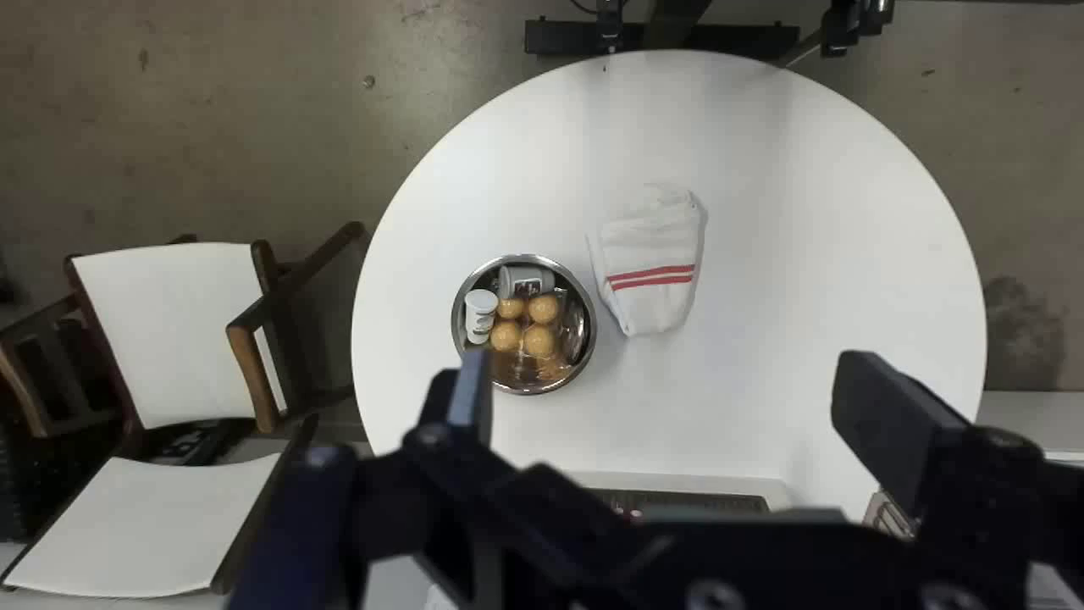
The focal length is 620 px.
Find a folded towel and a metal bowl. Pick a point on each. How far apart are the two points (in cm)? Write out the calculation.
Folded towel: pixel (651, 246), depth ≈ 89.2 cm
Metal bowl: pixel (551, 384), depth ≈ 90.2 cm
Difference across the image ≈ 24.6 cm
Depth difference = 90.2 − 89.2 = 1.0 cm
Total distance = √(difference across the image² + depth difference²) = √(24.6² + 1.0²) = 24.6 cm
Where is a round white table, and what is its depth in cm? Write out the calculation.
Position in the image: (881, 255)
Edges: (372, 236), (984, 311)
Size in the image = √((984 − 372)² + (311 − 236)²) = 617 px
Actual size ≈ 92.2 cm
Depth = focal length × actual size ÷ size in the image = 620 × 92.2 ÷ 617 = 92.6 cm
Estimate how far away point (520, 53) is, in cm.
166.0
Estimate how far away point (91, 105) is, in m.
1.838
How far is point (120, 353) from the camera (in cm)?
148.1
